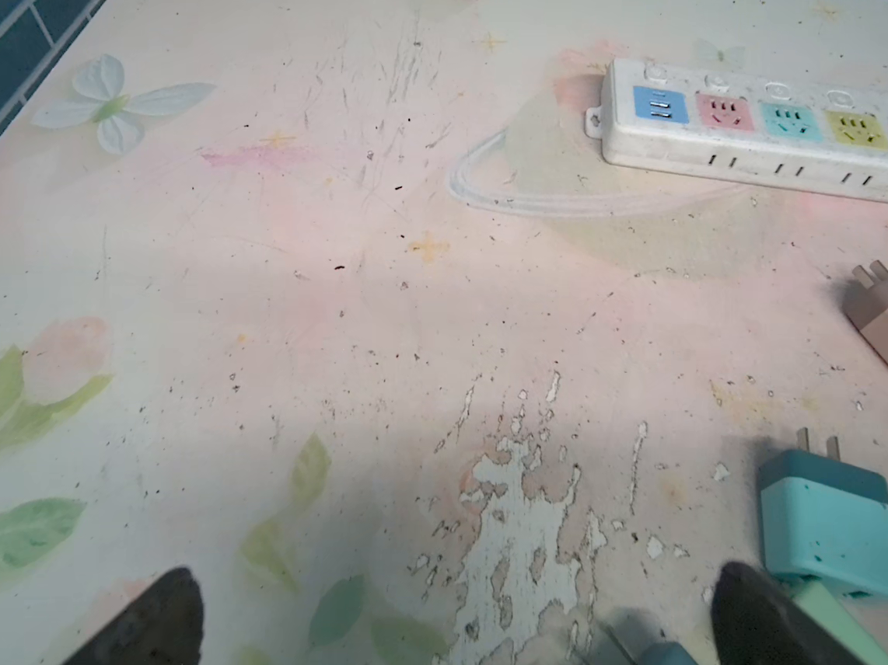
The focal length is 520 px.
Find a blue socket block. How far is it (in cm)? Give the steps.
Position in the image: (791, 120)
Opposite edges: (762, 117), (817, 125)
Apparent size = √((817 - 762)² + (125 - 117)²) = 56 px
True size ≈ 3.5 cm
Distance = focal length × true size / apparent size = 520 × 3.5 / 56 = 32.5 cm
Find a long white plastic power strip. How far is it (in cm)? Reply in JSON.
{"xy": [707, 123], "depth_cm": 33.0}
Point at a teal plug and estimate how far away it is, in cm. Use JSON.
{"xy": [826, 503], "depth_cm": 20.4}
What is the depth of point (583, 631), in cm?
19.9
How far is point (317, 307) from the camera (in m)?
0.28
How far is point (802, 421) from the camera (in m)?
0.25
